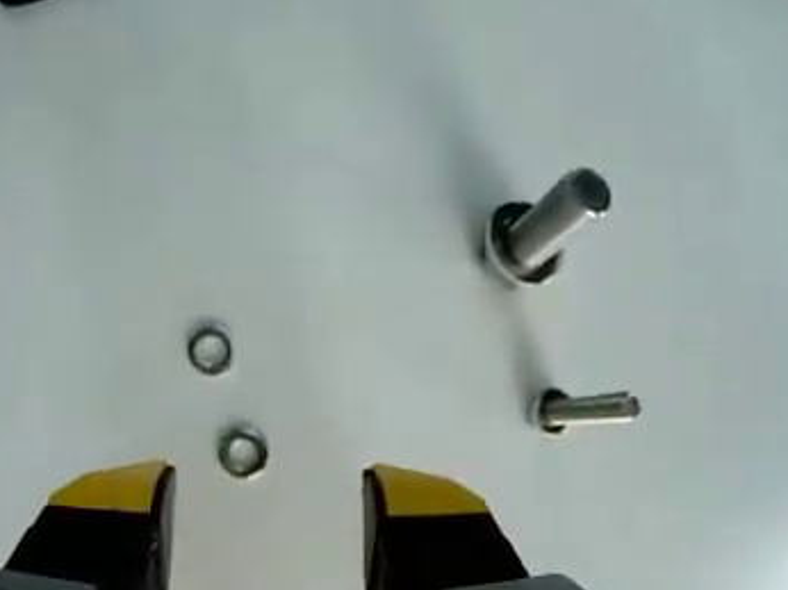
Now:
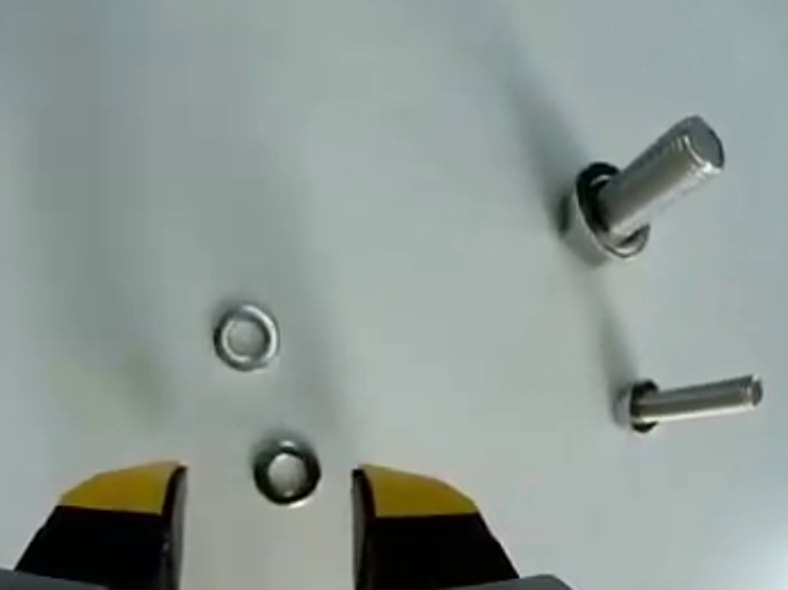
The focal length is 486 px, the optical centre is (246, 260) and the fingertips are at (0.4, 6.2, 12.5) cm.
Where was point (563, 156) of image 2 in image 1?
[486, 193]
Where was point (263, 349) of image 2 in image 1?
[225, 358]
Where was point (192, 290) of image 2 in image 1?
[171, 313]
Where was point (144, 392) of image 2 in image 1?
[132, 396]
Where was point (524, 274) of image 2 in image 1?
[444, 298]
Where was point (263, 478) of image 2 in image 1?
[225, 458]
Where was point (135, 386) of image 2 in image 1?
[128, 389]
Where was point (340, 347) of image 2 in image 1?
[285, 357]
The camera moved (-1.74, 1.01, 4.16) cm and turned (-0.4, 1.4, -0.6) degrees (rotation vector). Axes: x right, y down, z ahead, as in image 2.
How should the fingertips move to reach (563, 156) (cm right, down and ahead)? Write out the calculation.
In image 1: (486, 193)
Lens distortion: too large to triangulate
Depth by eye ≈ 15.3 cm
Right of the camera ≈ 12.0 cm
Down from the camera ≈ -4.0 cm
Offset = (right, down, depth) − fingertips = (12.0, -4.0, 15.3) − (0.4, 6.2, 12.5) = (11.6, -10.2, 2.8) cm
Between the fingers? no
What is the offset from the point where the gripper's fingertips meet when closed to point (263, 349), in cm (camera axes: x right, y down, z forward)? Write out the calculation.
In image 1: (225, 358)
Lens distortion: small
Corrected for the turn = (225, 358) rotated by (0.4, -1.4, 0.6) degrees = (212, 354)
Disparity in x = 212 − 263 = -51 px
Pixels from centre = 212 − 246 = -34 px
Depth = (focal length × move right − pixels from centre × move ahead) / disparity = (486 × (-1.74) − (-34) × 4.16) / (-51) = (-845.64 − (-141.44)) / (-51) = -704.2 / (-51) = 13.8 cm
Right of the camera = (x − centre x) × depth / focal length = (263 − 246) × 13.8 / 486 = 0.5 cm
Down from the camera = (y − centre y) × depth / focal length = (349 − 260) × 13.8 / 486 = 2.5 cm
Offset = (right, down, depth) − fingertips = (0.5, 2.5, 13.8) − (0.4, 6.2, 12.5) = (0.1, -3.7, 1.3) cm
Between the fingers? no
